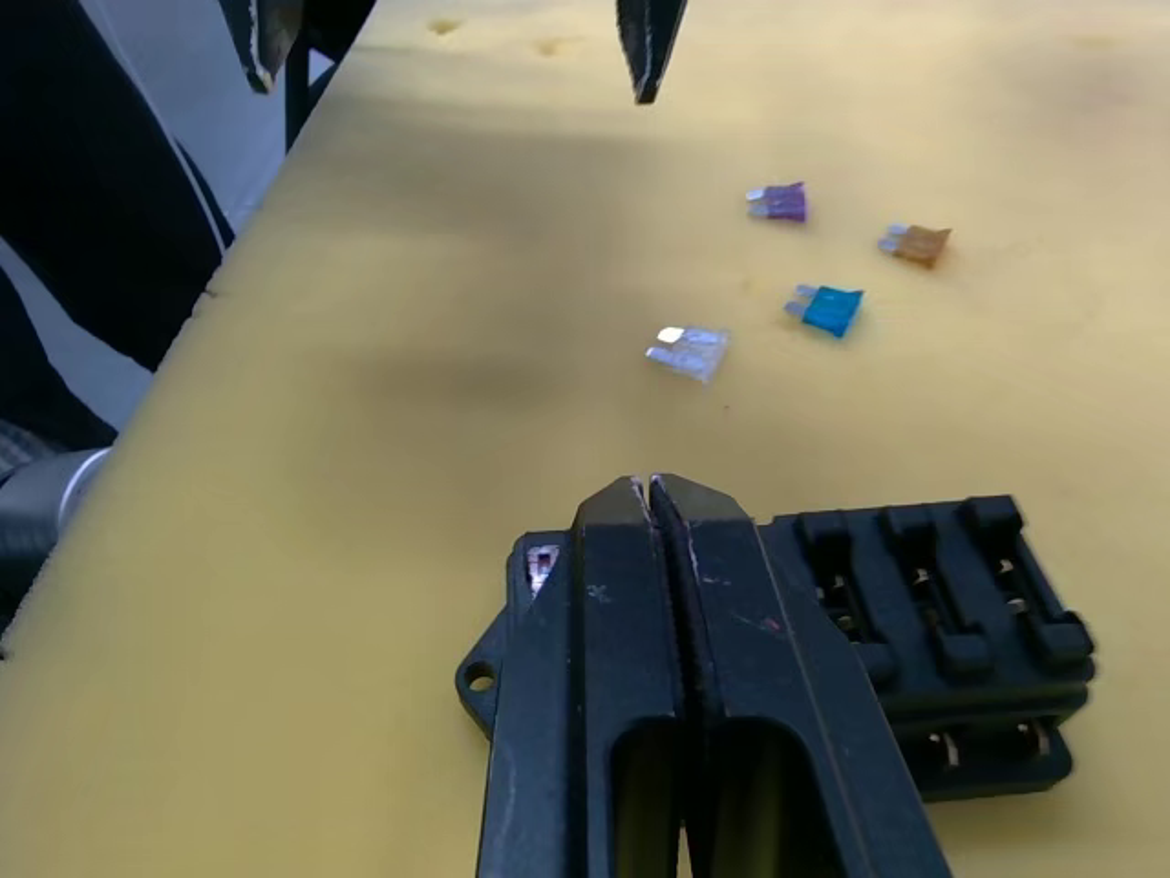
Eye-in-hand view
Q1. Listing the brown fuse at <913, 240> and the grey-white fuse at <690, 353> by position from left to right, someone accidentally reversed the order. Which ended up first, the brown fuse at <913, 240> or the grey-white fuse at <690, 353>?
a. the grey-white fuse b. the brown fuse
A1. b

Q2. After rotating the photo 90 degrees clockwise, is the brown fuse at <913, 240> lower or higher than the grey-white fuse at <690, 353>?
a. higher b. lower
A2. b

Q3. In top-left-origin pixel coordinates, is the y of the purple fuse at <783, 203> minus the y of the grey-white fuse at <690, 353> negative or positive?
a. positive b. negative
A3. b

